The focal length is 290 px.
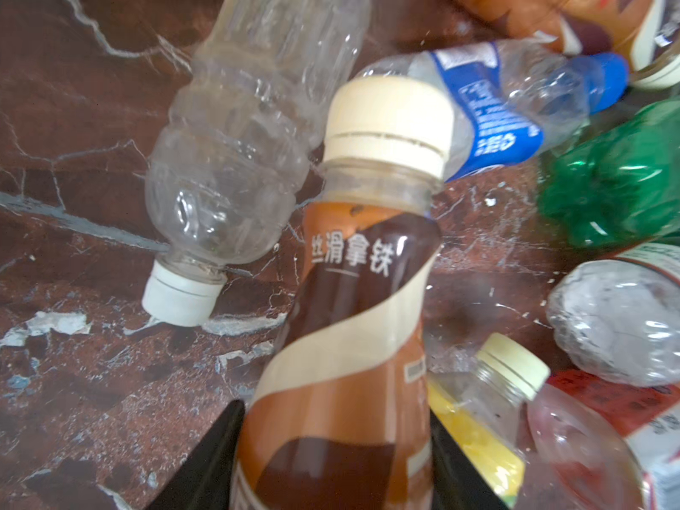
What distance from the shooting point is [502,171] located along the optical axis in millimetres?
188

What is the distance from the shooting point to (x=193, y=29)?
156mm

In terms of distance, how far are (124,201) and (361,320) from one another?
6.38 inches

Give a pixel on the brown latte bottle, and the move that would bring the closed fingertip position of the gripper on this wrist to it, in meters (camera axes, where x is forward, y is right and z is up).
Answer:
(361,309), offset (-0.032, 0.010, 0.040)

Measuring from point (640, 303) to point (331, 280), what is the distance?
155 millimetres

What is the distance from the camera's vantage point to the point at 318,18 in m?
0.114

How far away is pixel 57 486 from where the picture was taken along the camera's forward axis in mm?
156

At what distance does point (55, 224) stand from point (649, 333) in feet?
0.978

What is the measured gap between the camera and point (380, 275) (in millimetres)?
63

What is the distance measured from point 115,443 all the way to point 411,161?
213 millimetres

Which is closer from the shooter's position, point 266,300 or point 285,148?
point 285,148

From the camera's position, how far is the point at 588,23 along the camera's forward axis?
0.151 meters

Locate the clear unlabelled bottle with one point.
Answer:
(242,145)

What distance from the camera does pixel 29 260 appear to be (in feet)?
0.488

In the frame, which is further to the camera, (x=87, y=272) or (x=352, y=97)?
(x=87, y=272)

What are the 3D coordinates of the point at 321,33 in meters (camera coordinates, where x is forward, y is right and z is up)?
(0.117, -0.008, 0.085)

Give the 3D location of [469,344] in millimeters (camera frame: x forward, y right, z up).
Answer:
(190, 84, -54)

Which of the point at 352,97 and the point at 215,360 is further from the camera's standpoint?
the point at 215,360

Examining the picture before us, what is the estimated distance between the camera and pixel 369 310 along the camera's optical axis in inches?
2.44
